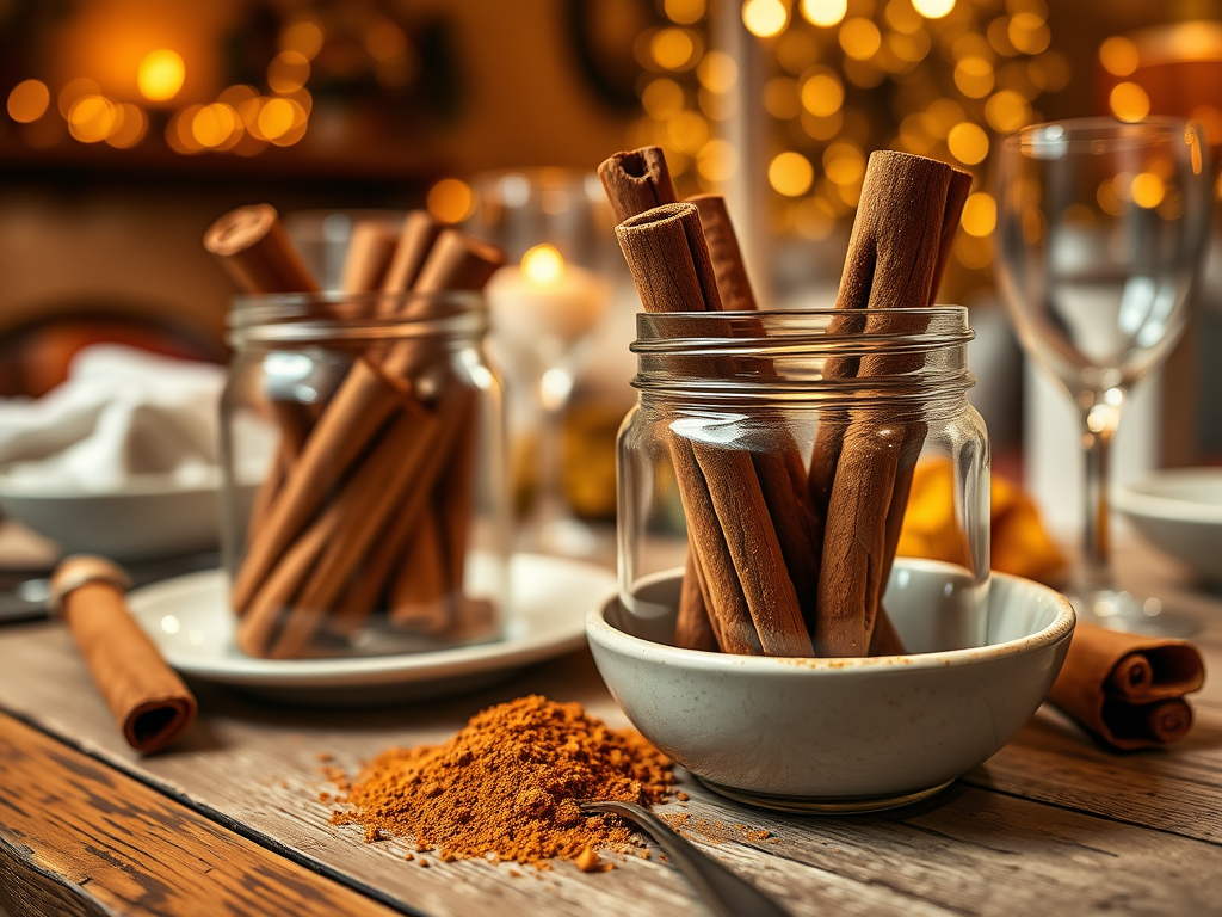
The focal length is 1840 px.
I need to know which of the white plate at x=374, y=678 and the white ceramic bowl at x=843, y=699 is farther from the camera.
The white plate is further away.

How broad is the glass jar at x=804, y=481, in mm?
Looks like 71 millimetres.

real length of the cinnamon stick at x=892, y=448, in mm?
Maybe 96 millimetres.

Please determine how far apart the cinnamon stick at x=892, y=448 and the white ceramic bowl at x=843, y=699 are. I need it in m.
The distance is about 0.052 metres.

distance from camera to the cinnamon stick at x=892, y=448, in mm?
353 millimetres or so.

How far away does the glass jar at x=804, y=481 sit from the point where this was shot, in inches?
I'd say 14.2 inches.

